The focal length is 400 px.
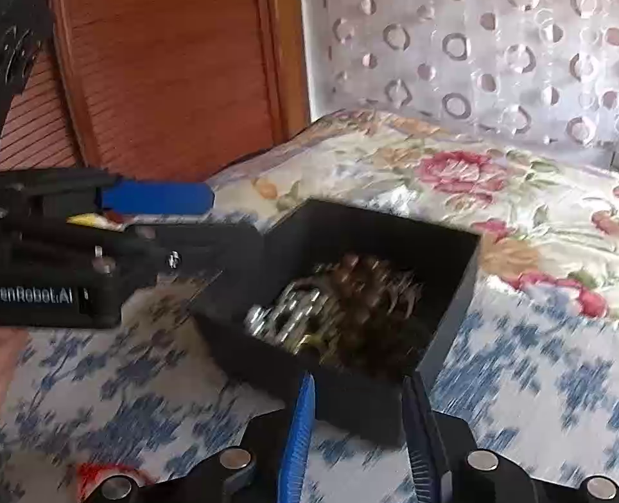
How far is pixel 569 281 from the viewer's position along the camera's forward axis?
623 millimetres

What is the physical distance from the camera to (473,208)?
883 mm

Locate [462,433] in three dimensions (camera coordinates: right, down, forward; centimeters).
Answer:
(3.5, 4.2, 7.9)

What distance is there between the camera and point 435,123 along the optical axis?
1986mm

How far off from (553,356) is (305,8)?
2354mm

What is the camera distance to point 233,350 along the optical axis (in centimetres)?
20.5

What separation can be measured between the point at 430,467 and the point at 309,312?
0.177m

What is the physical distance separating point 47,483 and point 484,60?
6.848ft

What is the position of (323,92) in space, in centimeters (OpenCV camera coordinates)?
(6.4, -96.4, 227.1)

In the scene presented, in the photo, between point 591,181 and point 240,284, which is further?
point 591,181

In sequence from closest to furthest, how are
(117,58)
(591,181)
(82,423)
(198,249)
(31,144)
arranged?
1. (198,249)
2. (82,423)
3. (31,144)
4. (117,58)
5. (591,181)

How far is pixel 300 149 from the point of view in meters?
1.175

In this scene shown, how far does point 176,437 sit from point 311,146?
1081mm

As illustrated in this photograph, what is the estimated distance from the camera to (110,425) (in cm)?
21.1

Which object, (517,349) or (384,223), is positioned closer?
(517,349)

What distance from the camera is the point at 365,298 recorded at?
228mm

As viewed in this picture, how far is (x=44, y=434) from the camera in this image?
20.6cm
